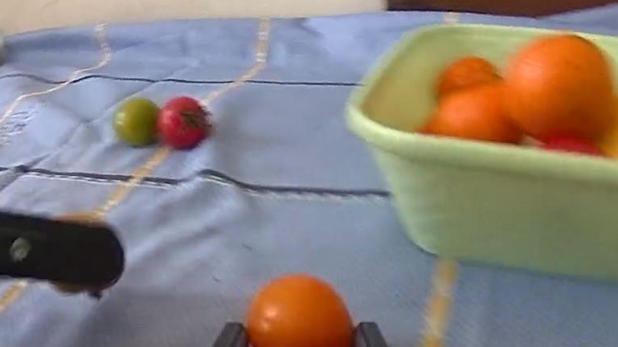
(1) To drag a selection box from the center of the red tomato @ (182, 120) to the center of the orange tomato @ (299, 320) in top-origin pixel coordinates, would the y displacement be positive or negative?
A: negative
B: positive
Solution: B
(2) Which half of the frame is the worse place to drop a tool that must not touch the part of the green basket @ (468, 200), left or right?
A: left
B: right
Solution: B
(3) To nest the orange tomato @ (299, 320) onto the red tomato @ (182, 120), which horizontal direction must the orange tomato @ (299, 320) move as the camera sees it: left or right?
A: left
B: right
Solution: A
(4) Sliding the green basket @ (468, 200) straight sideways out of the frame, which way is the longer trip, right or left?
A: left
B: right
Solution: A
(5) If a torch held at the camera lights two identical objects, which ends up lit more strongly, the red tomato @ (182, 120) or the orange tomato @ (299, 320)?
A: the red tomato
B: the orange tomato
Solution: B
